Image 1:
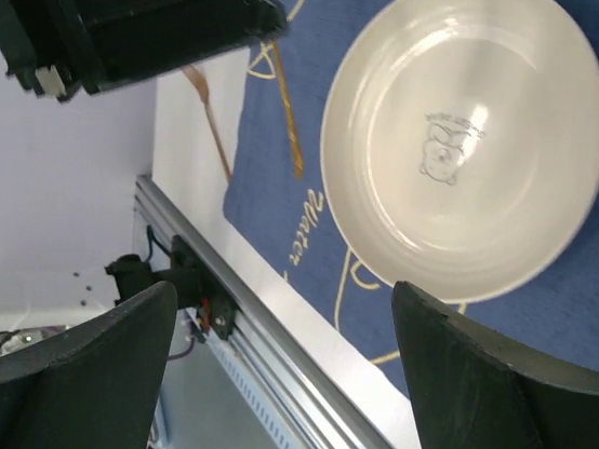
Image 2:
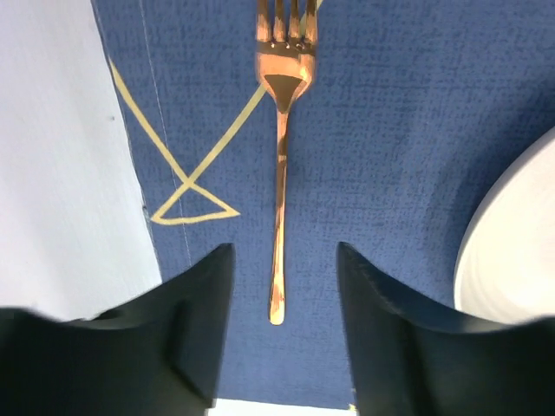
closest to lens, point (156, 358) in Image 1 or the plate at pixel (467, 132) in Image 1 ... point (156, 358) in Image 1
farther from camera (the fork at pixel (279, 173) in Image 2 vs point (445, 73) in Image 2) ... the fork at pixel (279, 173) in Image 2
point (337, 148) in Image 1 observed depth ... 34 cm
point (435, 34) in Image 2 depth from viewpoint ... 13 cm
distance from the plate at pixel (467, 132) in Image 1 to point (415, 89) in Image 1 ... 5 cm
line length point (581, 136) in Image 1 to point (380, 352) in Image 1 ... 22 cm
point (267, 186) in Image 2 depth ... 18 cm
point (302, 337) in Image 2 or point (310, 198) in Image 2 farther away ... point (302, 337) in Image 2
